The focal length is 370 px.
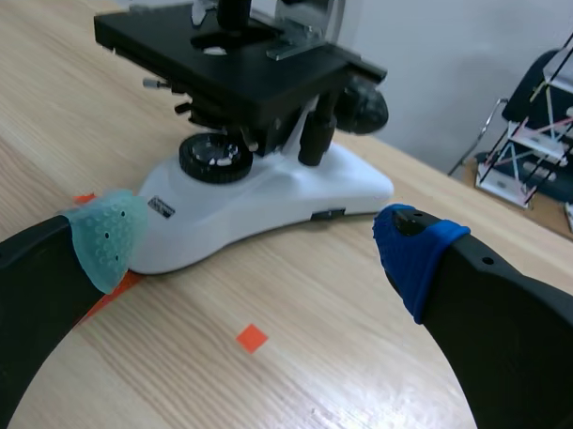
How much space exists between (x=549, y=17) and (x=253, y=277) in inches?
51.80

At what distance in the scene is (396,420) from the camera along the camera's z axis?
0.280 metres

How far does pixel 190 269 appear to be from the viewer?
335mm

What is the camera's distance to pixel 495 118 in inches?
51.41

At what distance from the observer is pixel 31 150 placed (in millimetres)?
399

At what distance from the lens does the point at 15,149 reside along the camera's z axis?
395mm

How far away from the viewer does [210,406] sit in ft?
0.846

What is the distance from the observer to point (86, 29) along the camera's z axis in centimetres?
64.8

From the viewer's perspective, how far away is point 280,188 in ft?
1.168

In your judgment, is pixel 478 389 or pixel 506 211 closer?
pixel 478 389

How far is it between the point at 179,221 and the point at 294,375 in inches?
5.98

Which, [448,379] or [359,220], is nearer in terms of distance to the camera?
[448,379]

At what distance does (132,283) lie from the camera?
0.313 meters

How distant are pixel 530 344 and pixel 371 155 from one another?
0.513 m

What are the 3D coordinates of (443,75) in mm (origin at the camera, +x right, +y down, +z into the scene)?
(574, -508, 1319)

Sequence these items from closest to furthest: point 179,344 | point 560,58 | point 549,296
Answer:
point 549,296
point 179,344
point 560,58

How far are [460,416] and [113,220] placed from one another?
0.311 meters

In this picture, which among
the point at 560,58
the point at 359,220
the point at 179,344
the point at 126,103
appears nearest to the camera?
the point at 179,344

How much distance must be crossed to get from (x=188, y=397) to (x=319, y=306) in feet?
0.444

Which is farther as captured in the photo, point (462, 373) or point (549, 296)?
point (462, 373)

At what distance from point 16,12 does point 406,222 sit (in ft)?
2.668

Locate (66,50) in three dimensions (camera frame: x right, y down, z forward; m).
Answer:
(-0.352, -0.263, 0.577)

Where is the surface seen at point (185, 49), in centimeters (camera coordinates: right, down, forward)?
(-6.3, -10.4, 22.8)
